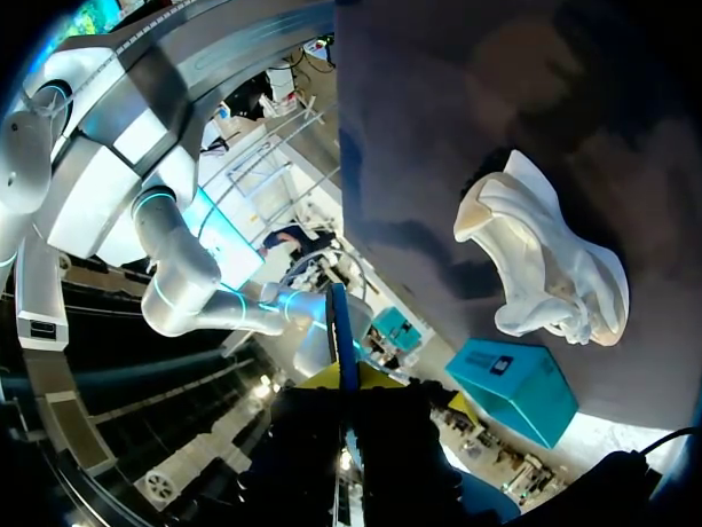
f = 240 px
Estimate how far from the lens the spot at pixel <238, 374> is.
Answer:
575 centimetres
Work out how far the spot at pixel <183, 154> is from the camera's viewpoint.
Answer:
42 centimetres
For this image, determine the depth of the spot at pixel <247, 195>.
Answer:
297 centimetres
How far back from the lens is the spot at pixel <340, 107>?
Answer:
39 centimetres
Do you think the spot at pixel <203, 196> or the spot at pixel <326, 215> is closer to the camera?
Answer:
the spot at pixel <203, 196>
